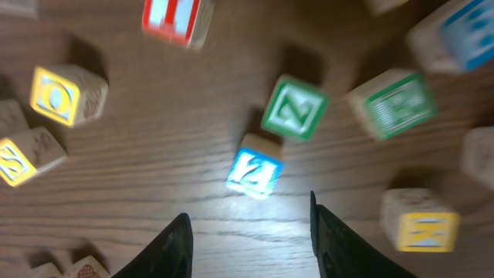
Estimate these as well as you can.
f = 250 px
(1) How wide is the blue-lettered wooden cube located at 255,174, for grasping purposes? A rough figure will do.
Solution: Around 0.03 meters, I'd say.
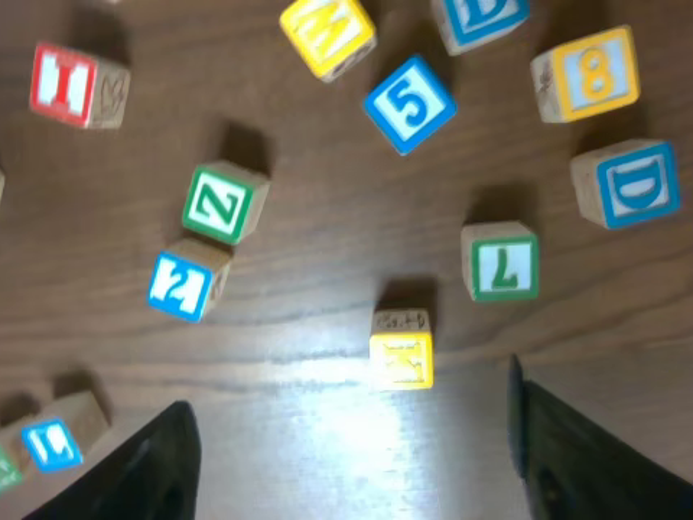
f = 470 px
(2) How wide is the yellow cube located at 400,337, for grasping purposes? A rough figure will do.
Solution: Around 0.03 meters, I'd say.
